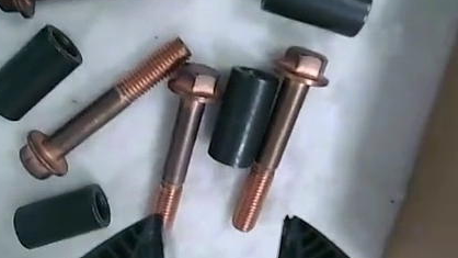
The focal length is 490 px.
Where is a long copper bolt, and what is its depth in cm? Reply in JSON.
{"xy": [43, 156], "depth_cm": 18.7}
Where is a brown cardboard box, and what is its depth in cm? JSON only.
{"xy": [447, 249], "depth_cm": 16.4}
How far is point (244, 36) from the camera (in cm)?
18.3
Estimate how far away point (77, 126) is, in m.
0.187
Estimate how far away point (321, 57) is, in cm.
17.2
